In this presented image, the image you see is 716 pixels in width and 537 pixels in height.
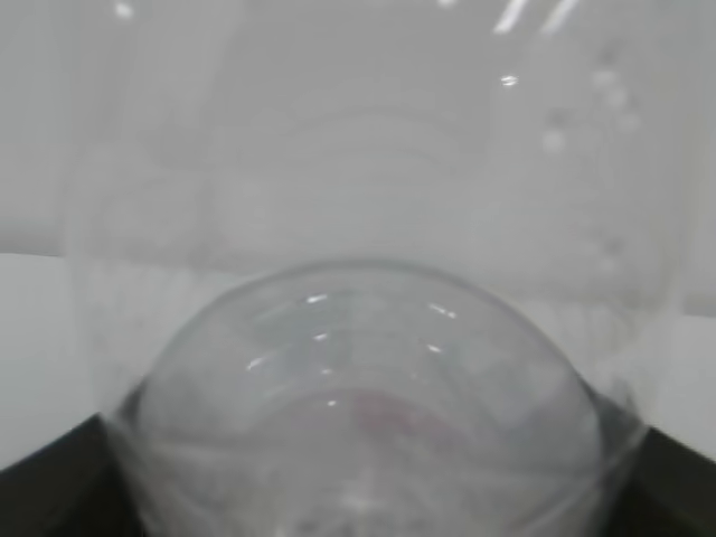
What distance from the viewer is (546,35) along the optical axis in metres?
0.236

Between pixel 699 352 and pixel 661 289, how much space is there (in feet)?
0.155

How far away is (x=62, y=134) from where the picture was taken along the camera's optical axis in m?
0.277

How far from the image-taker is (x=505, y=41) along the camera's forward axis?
0.786 feet

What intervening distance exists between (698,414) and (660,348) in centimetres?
4.3

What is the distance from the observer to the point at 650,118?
0.252 meters

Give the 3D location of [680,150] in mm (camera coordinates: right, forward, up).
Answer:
(149, 257, 46)

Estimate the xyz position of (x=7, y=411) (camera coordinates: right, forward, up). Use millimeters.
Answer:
(-140, 218, -64)

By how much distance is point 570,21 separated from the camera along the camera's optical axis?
0.765ft

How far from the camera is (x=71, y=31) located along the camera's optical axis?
0.808 ft

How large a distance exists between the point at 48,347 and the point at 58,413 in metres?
0.041

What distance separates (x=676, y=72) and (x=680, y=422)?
14.7cm

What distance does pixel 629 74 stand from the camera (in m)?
0.242

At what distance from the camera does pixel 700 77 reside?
0.785 ft

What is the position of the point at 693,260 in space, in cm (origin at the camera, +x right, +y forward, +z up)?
(16.7, 27.9, -0.6)

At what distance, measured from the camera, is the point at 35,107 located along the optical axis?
268 millimetres

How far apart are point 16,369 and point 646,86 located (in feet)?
0.981

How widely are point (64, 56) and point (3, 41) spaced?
0.027 meters
